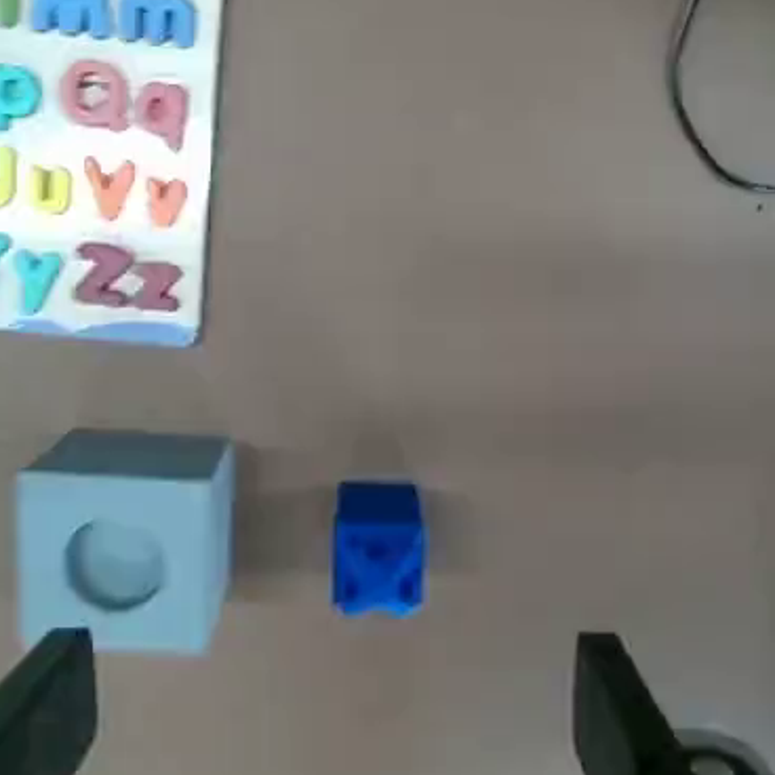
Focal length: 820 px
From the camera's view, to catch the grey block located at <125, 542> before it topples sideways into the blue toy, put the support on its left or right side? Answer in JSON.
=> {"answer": "right"}
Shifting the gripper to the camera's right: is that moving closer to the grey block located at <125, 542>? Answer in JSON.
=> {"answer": "no"}
